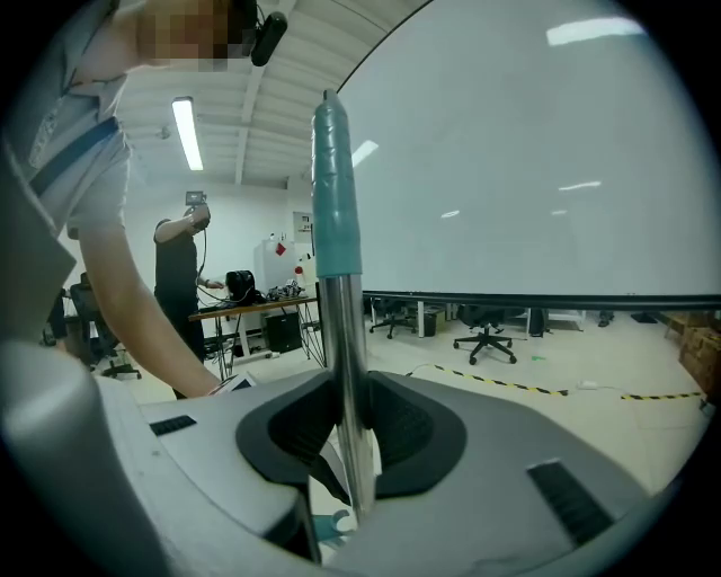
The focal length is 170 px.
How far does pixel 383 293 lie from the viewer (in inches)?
17.50

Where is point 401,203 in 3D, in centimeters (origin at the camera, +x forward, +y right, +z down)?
(35.9, 10.5, -18.9)

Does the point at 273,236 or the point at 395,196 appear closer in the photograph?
the point at 395,196

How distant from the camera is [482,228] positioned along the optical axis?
0.234 metres

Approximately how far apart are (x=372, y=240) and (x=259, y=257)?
2.382 meters

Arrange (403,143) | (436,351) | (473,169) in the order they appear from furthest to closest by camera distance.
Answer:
(436,351), (403,143), (473,169)

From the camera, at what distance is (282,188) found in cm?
284.6

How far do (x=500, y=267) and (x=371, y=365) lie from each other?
1572mm

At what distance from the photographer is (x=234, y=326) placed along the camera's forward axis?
243.0 cm

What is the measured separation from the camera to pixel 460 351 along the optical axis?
5.184 ft

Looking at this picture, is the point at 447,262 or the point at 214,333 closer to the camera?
the point at 447,262

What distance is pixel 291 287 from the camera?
5.092 ft

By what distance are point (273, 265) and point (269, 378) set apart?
60.01 inches

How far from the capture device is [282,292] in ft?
4.792

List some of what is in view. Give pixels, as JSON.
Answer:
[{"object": "broom pole", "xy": [341, 328]}]

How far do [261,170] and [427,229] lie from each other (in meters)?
3.335

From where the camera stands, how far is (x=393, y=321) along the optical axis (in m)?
2.419

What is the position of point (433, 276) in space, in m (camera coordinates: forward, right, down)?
(0.322, 0.155, -0.019)
